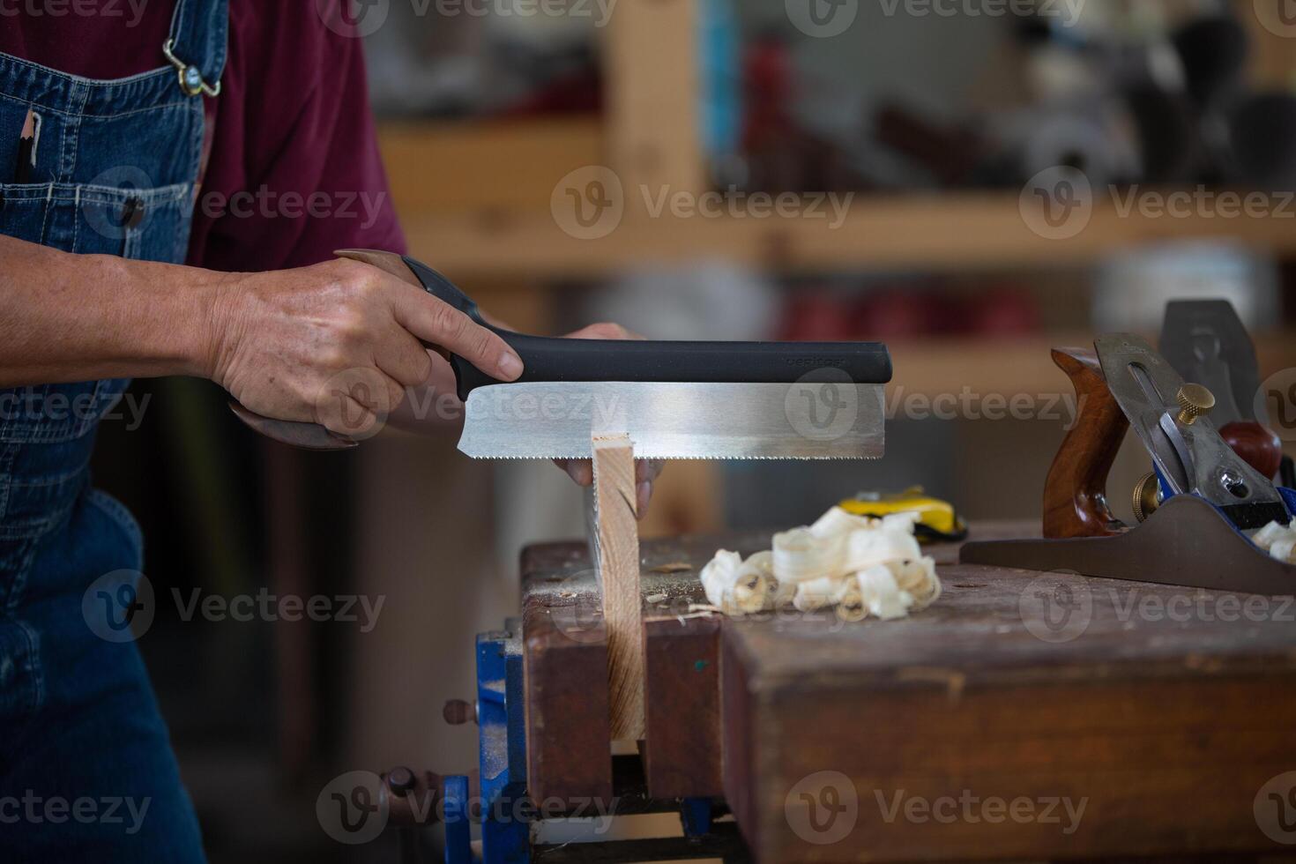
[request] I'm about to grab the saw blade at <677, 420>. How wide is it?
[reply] 43 millimeters
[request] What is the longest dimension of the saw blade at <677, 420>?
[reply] 253 millimeters
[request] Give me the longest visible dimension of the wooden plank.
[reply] 166 millimeters
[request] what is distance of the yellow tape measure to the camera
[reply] 1232 millimeters
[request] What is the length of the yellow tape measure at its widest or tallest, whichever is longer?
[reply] 90 millimeters
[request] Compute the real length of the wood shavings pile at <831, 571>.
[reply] 130 millimeters
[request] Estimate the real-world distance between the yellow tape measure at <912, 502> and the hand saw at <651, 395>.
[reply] 262 millimeters
